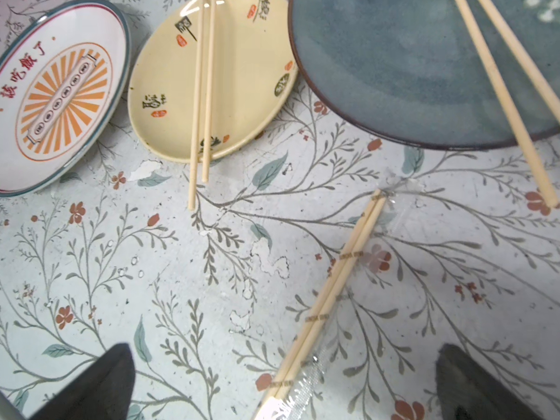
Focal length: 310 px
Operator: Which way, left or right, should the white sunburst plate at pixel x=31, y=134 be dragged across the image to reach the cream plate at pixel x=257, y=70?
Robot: right
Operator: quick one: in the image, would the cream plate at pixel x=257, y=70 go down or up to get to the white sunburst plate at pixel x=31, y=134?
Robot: down
